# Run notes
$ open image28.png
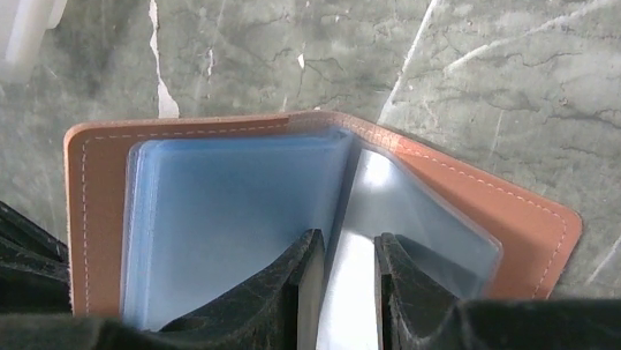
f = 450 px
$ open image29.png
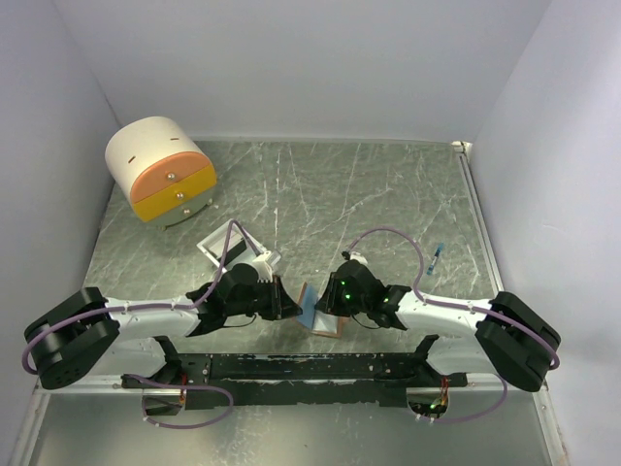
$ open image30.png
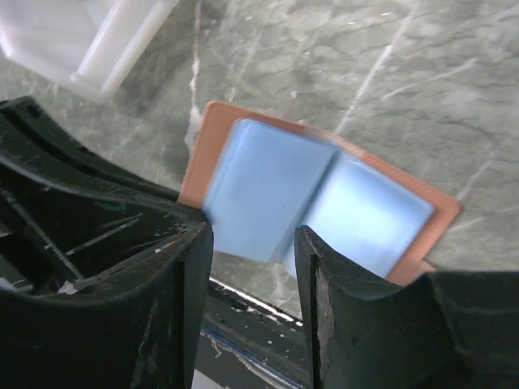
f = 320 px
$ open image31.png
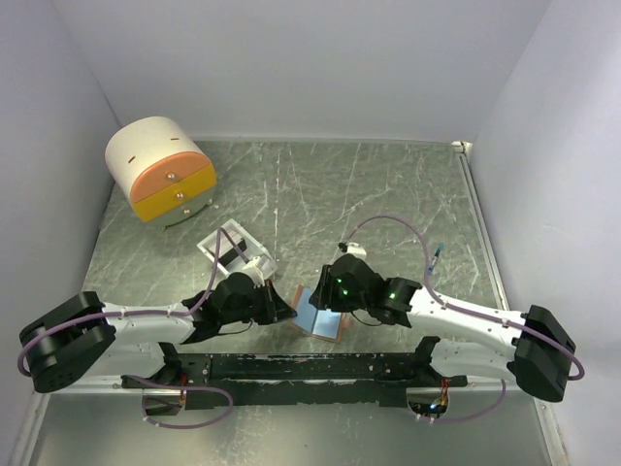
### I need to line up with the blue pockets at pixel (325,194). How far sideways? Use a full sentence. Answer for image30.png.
Relative to the jaws, the side-to-side position of the blue pockets at pixel (325,194) is 3.9 cm to the right.

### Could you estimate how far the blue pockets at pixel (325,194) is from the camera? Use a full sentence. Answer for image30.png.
Looking through the camera, the blue pockets at pixel (325,194) is about 19.2 cm away.

